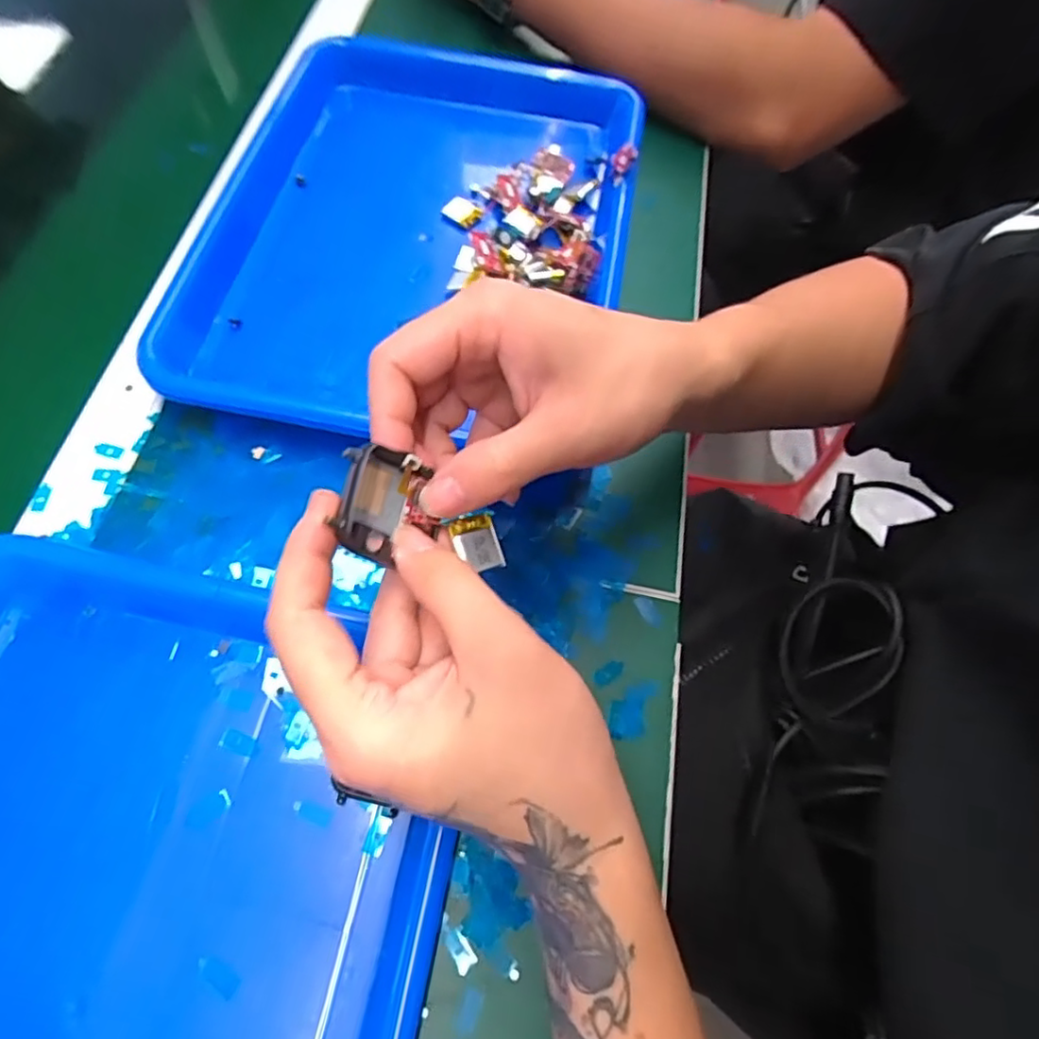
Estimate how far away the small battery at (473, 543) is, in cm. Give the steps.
Endpoints: (467, 515), (484, 572)
Actual size ≈ 2.2 cm
Size in the image = √((484 - 467)² + (572 - 515)²) = 59 px
Focal length ≈ 620 px
Depth = focal length × actual size / size in the image = 620 × 2.2 / 59 = 23.1 cm
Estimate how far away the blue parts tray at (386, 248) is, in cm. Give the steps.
Endpoints: (173, 279), (623, 279)
Actual size ≈ 29.2 cm
Size in the image = 623 - 173 = 450 px
Depth = focal length × actual size / size in the image = 620 × 29.2 / 450 = 40.2 cm
